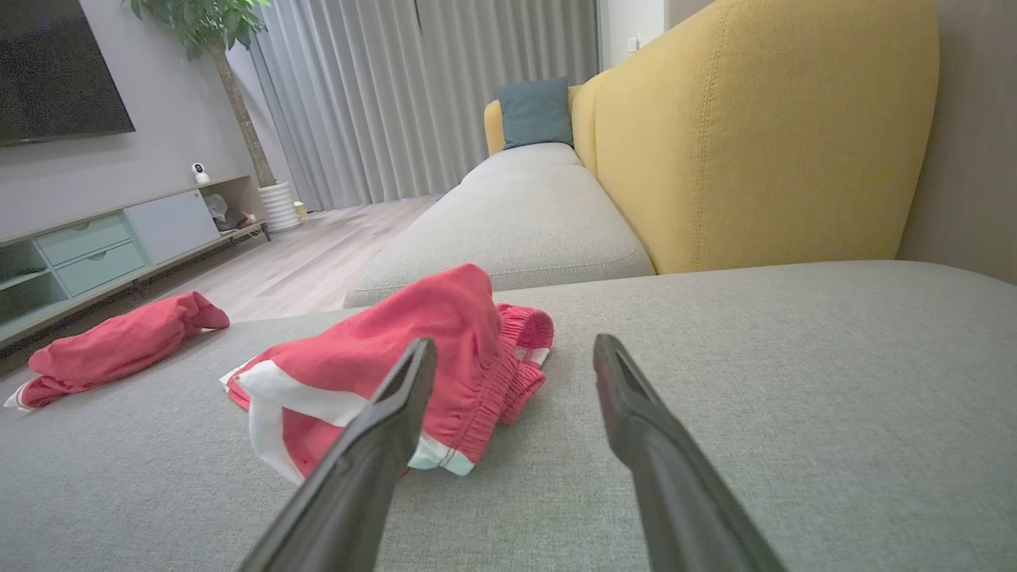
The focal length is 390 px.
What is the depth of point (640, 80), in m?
0.743
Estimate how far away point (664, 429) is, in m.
0.075
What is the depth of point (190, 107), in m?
2.682
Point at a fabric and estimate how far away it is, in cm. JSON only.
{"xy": [86, 360], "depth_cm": 39.7}
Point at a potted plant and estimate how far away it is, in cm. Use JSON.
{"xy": [213, 25], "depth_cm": 256.3}
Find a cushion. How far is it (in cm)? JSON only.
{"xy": [535, 100], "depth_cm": 256.9}
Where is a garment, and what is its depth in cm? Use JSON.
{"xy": [305, 386], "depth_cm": 20.1}
